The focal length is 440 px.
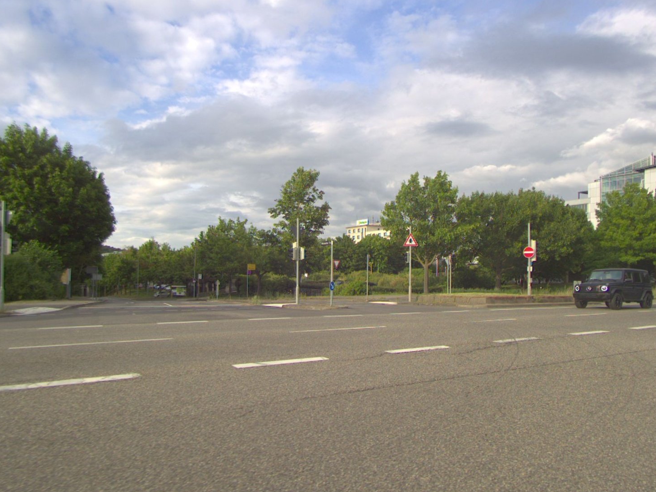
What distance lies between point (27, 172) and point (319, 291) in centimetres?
2563

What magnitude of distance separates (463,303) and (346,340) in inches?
536

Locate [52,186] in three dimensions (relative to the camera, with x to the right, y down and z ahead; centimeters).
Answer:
(-1974, -407, 3118)

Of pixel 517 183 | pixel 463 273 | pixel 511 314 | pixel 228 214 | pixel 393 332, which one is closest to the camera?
pixel 393 332

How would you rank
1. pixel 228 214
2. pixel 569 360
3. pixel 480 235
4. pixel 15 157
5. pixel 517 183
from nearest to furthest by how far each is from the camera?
pixel 569 360 → pixel 15 157 → pixel 480 235 → pixel 517 183 → pixel 228 214

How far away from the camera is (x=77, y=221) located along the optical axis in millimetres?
32772

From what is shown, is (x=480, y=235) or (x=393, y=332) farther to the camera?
(x=480, y=235)

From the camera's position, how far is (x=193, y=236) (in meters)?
72.6

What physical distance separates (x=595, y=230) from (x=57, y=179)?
56908mm

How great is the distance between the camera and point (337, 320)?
13.0m

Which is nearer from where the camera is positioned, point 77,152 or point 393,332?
point 393,332

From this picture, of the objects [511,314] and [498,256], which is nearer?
[511,314]

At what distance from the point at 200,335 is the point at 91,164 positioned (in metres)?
34.9

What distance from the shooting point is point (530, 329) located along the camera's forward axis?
1135 cm

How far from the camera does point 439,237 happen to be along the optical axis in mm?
38242

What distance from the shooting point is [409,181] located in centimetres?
4074

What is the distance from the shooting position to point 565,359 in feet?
23.9

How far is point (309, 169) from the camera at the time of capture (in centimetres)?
4666

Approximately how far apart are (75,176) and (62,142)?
4582mm

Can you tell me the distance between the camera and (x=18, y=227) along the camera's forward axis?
3037 centimetres

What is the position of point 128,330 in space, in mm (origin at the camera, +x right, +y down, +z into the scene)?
(-4767, 1928, 10360)

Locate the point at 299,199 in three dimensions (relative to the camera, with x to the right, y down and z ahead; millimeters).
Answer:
(-3134, -4895, 49164)

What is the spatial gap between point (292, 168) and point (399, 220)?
1354cm
